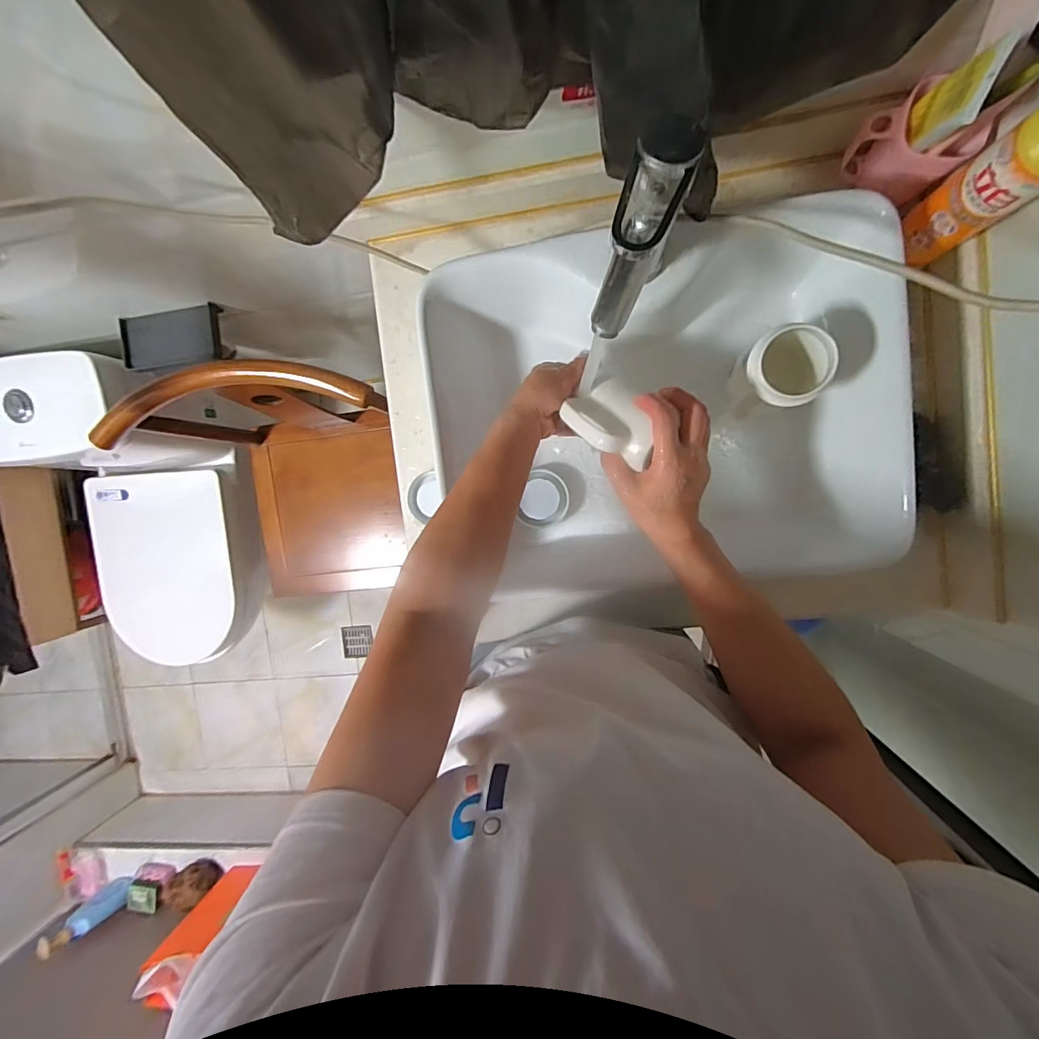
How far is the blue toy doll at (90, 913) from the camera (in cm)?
121.9
